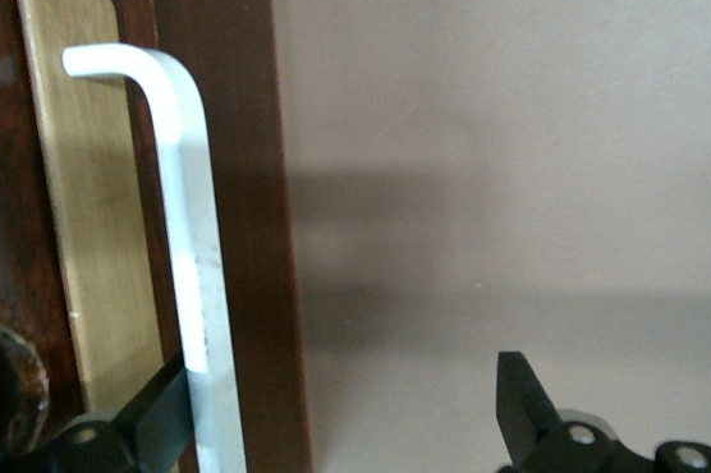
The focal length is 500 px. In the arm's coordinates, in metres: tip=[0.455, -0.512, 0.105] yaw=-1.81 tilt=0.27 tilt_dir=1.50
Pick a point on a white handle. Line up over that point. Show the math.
White handle: at (166, 83)
Going straight down, the gripper lands at: (419, 277)
Gap right in the image ≈ -0.031 m
Gap up in the image ≈ 0.095 m
Image right, in the arm's axes = (cos(yaw), sin(yaw)) = (cos(-1.81), sin(-1.81)) = (-0.237, -0.972)
Image up, in the arm's axes = (-sin(yaw), cos(yaw)) = (0.972, -0.237)
Move = gap right * image right + gap up * image up = -0.031 * (-0.237, -0.972) + 0.095 * (0.972, -0.237) = (0.100, 0.008) m
Target = tip + move = (0.455, -0.512) + (0.100, 0.008) = (0.555, -0.504) m
Distance to move = sqrt(0.100^2 + 0.008^2) = 0.100 m
Lined up to begin with (within 0.02 m)? 0.100 >= 0.02, so no
